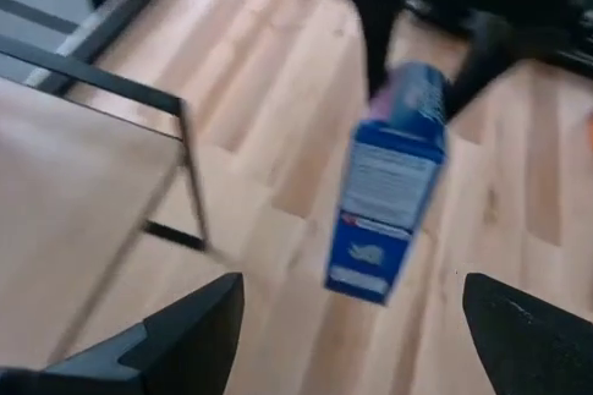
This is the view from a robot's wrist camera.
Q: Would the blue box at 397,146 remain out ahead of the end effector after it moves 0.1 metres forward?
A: no
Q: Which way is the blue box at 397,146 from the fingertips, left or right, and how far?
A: 0.022 metres to the right
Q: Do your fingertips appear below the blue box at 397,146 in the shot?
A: yes
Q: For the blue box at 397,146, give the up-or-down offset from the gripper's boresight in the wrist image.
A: 0.028 metres up
